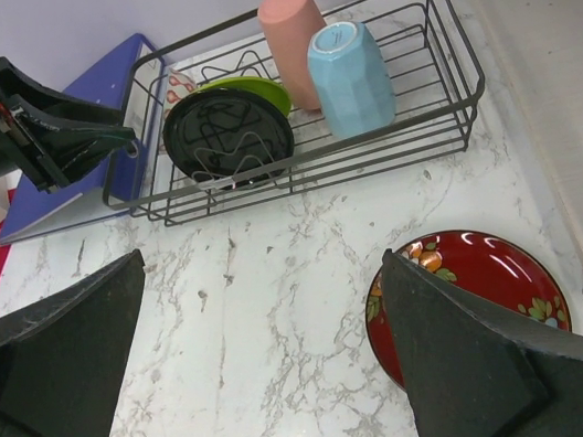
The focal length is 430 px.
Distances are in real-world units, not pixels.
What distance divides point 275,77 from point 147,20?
24.9cm

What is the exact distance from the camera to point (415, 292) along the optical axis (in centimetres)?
11.8

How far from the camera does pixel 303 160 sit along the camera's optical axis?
1.342ft

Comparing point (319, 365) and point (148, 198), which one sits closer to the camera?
point (319, 365)

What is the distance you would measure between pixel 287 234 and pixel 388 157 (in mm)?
140

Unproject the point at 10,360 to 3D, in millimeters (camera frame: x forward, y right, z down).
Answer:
(70, -48, 24)

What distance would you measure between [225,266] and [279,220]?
0.275 feet

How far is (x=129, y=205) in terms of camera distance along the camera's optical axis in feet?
1.534

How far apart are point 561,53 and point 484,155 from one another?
4.45 inches

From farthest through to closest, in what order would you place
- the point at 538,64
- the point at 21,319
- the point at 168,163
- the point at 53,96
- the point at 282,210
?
the point at 168,163
the point at 282,210
the point at 538,64
the point at 53,96
the point at 21,319

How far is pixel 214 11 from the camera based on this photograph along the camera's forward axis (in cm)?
67.2

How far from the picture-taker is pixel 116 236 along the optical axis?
59.7cm

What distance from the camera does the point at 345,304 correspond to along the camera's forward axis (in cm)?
43.6

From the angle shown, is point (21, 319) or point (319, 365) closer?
point (21, 319)

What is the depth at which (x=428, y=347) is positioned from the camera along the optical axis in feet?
0.359

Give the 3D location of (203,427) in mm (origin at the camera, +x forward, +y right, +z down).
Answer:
(426, -87, 207)

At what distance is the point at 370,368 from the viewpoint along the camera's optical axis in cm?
39.9
